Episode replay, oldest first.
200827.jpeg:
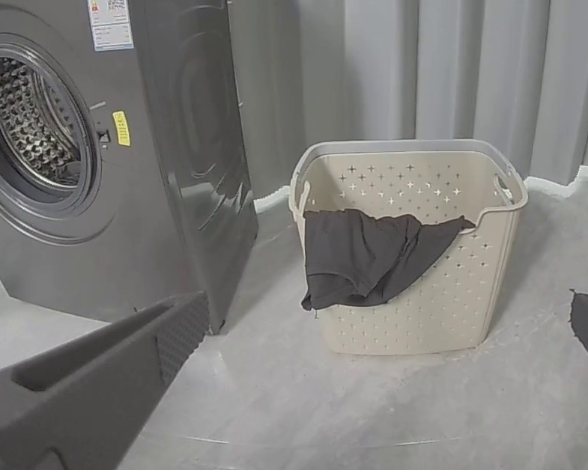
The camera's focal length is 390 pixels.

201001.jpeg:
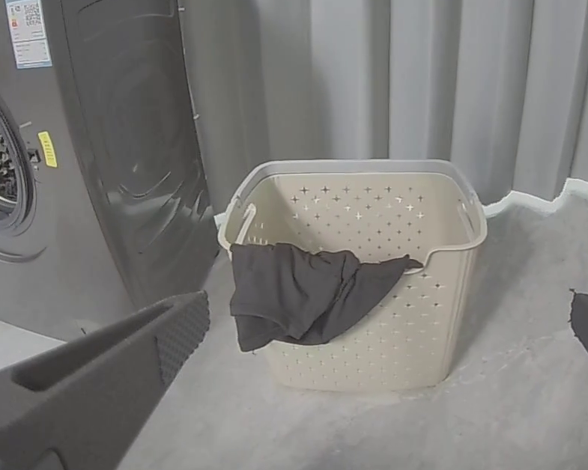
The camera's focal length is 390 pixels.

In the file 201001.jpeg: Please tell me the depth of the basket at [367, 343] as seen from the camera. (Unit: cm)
63.5 cm.
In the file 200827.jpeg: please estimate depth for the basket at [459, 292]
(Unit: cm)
64.9 cm.
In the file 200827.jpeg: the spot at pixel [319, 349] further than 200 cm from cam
No.
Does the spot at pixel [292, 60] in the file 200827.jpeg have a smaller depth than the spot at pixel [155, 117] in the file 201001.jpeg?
No.
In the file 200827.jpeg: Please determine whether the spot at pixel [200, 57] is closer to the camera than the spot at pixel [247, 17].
Yes.
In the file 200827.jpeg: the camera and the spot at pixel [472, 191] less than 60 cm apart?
No.
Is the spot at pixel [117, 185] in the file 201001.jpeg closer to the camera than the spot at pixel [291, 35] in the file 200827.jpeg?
Yes.
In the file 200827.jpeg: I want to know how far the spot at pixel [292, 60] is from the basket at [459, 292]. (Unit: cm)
73.6 cm.
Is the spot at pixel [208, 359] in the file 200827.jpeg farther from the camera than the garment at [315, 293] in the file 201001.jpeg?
Yes.
